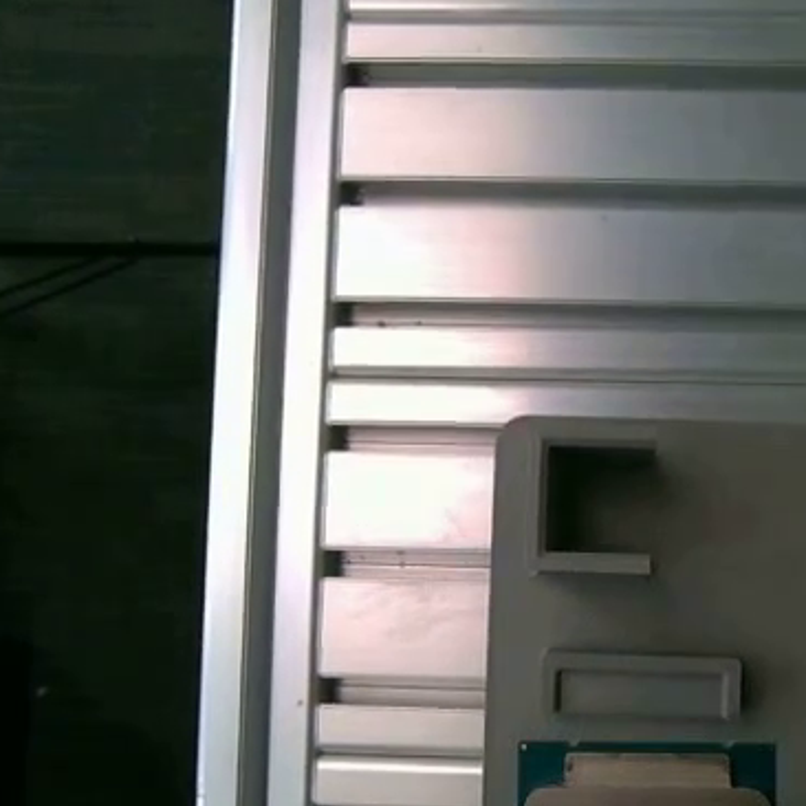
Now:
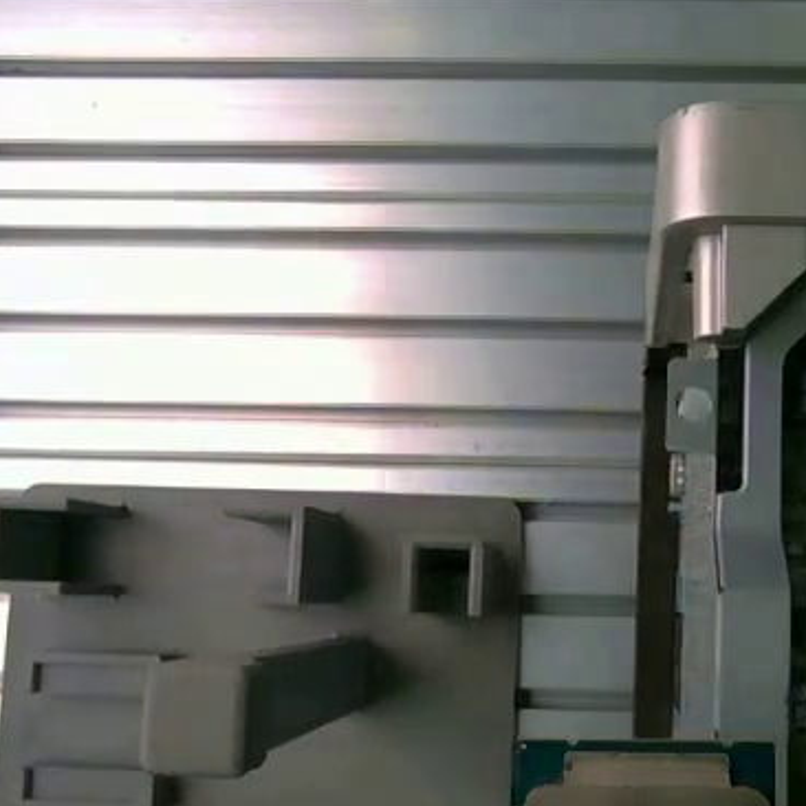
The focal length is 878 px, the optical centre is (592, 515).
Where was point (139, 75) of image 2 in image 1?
out of view
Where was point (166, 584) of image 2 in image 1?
[718, 557]
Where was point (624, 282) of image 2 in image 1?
out of view
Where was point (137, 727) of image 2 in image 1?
hidden
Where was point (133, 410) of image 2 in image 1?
[641, 315]
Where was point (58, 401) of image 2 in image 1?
[532, 304]
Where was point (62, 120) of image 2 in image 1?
out of view
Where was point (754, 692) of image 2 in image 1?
out of view
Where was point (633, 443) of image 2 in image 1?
out of view
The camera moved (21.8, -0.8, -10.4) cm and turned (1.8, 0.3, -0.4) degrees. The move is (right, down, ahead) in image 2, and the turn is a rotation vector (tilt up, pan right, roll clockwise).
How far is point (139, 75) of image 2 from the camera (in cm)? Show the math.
Same point in image 1: out of view, so can't triangulate
Depth by eye ≈ 39.7 cm
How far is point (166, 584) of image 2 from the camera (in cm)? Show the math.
Same point in image 1: (718, 557)
Lens distortion: small
With the camera's turn undone = (718, 557) rotated by (-1.8, -0.3, 0.4) degrees = (713, 586)
Parallax in x = 713 - 166 = 547 px
Pixels from centre = 713 - 592 = 121 px
Depth = (focal length × move right - pixels from centre × move ahead) / parallax = (878 × 21.8 - 121 × (-10.4)) / 547 = (19140.4 - (-1258.4)) / 547 = 20398.8 / 547 = 37.3 cm
